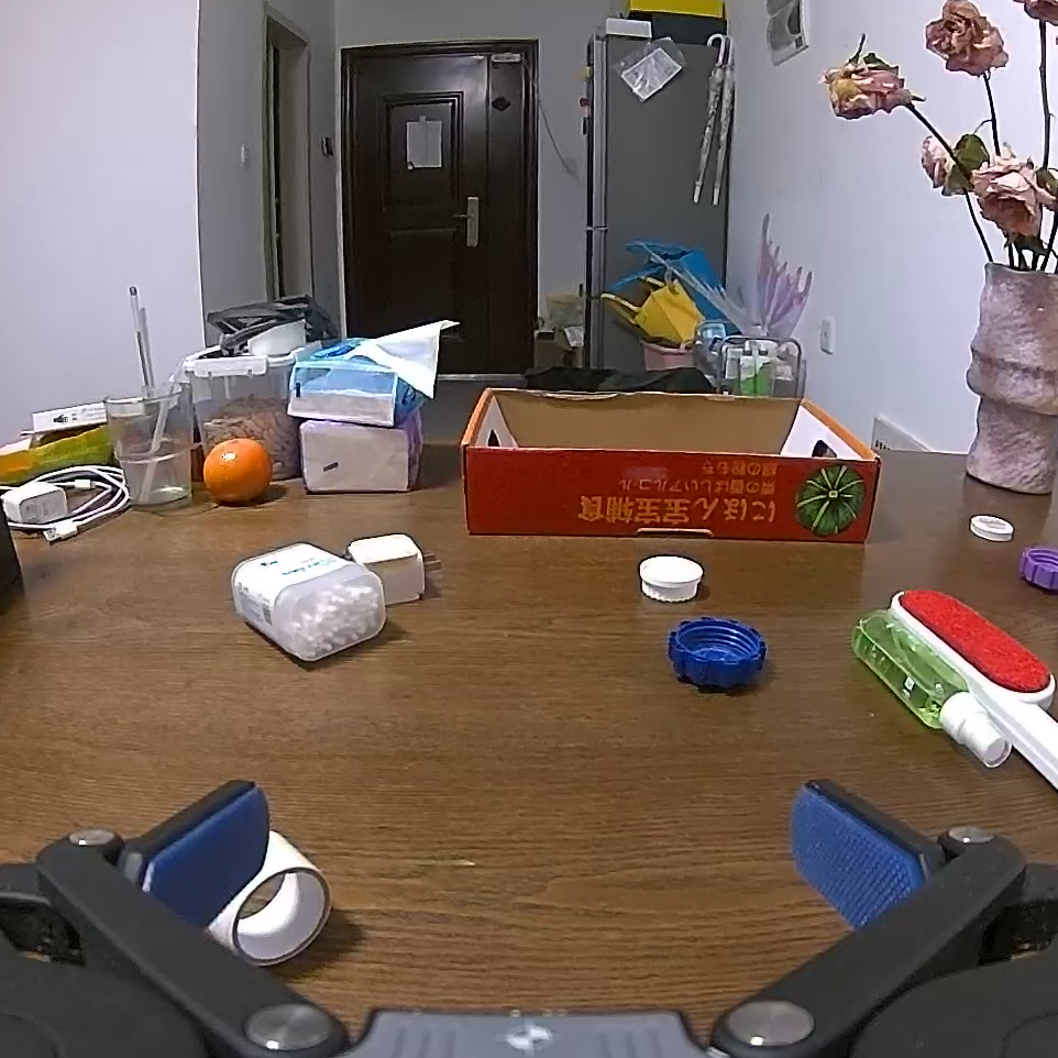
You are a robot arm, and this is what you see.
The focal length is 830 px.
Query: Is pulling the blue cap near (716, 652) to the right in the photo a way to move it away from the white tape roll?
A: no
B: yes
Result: B: yes
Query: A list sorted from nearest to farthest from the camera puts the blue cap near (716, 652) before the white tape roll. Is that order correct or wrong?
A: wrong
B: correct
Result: A: wrong
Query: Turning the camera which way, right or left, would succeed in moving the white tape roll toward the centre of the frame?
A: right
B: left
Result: B: left
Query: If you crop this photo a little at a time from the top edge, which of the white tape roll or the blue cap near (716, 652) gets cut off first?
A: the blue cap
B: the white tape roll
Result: A: the blue cap
